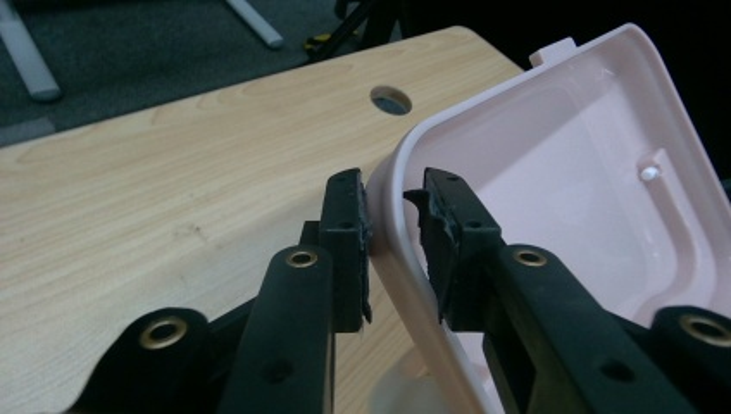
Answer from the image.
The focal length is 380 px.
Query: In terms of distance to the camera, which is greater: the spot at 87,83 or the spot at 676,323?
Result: The spot at 87,83
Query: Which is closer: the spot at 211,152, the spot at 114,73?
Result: The spot at 211,152
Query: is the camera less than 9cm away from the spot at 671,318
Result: Yep
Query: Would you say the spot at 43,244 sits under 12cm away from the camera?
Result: Nope
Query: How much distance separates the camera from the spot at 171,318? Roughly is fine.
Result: 6cm
